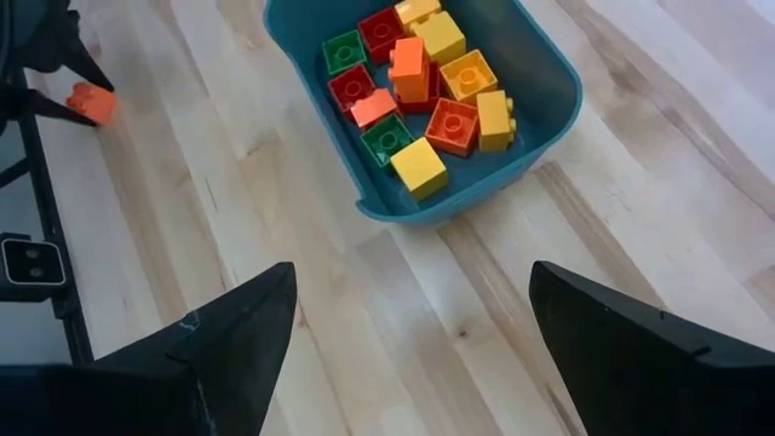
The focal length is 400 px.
Width-wise, the green block at [343, 49] comes in at 0.033 m.
Width-wise, the yellow bar block at [418, 164] comes in at 0.030 m.
A string stretched from the yellow bar block at [418, 164] to the red block at [453, 126] would measure 0.046 m.
From the look of it, the yellow bar block at [418, 164] is 0.276 m from the camera.
